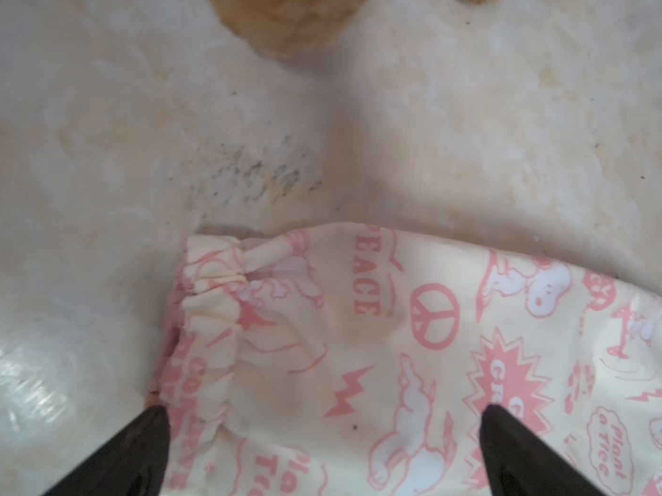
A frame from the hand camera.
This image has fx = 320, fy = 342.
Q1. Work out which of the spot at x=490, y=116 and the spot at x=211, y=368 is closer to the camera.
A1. the spot at x=211, y=368

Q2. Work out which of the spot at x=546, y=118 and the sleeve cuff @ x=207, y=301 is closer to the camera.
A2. the sleeve cuff @ x=207, y=301

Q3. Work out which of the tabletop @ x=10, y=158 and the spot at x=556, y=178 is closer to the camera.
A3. the tabletop @ x=10, y=158

